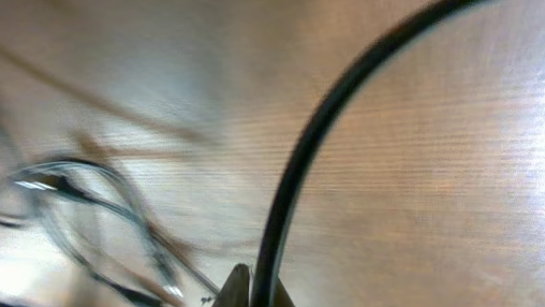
farther object (the spot at pixel <488, 290> | the spot at pixel <532, 42>) ... the spot at pixel <488, 290>
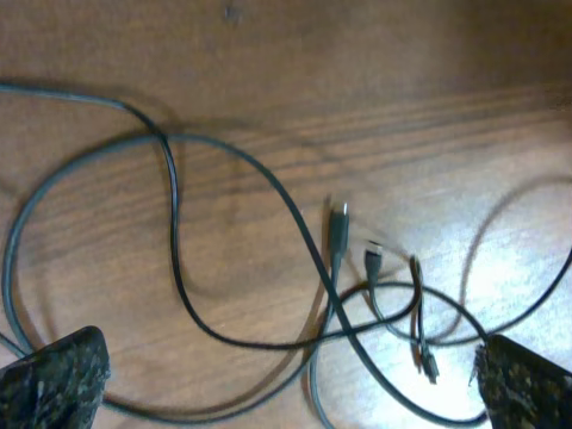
farther object (the spot at pixel <458, 292> | the spot at pixel <45, 246>) ... the spot at pixel <458, 292>
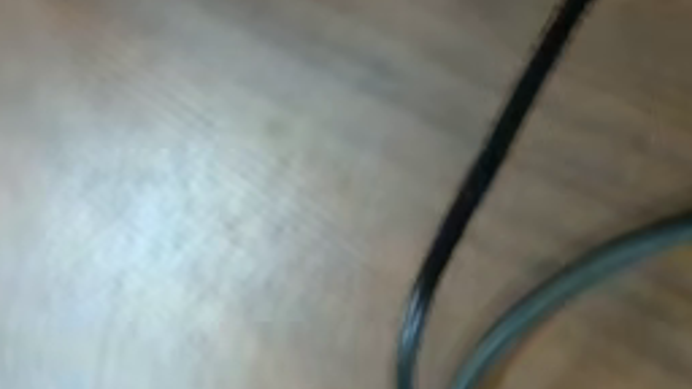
farther object (the spot at pixel <155, 249> | the spot at pixel <4, 203>) ... the spot at pixel <4, 203>
